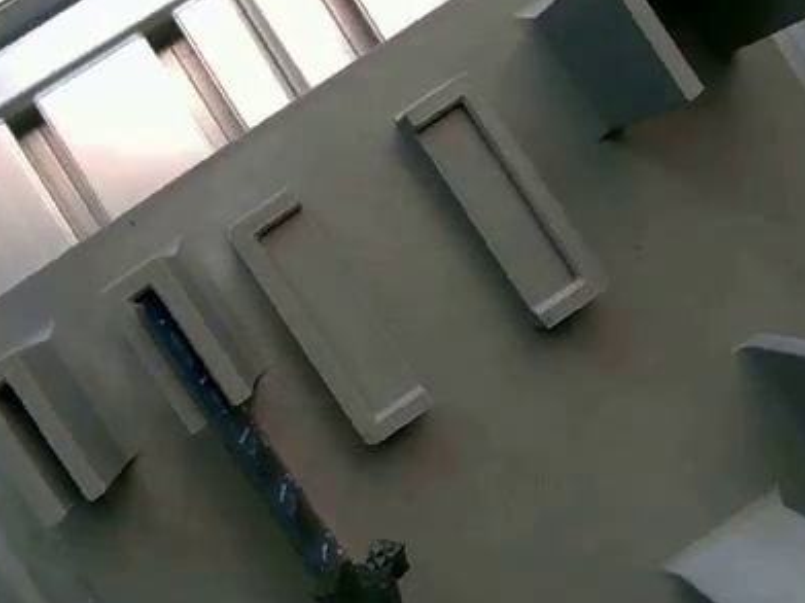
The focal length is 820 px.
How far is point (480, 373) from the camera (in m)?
0.192
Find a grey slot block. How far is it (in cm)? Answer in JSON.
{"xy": [519, 221], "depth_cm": 18.2}
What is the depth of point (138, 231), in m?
0.190
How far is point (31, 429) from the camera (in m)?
0.171
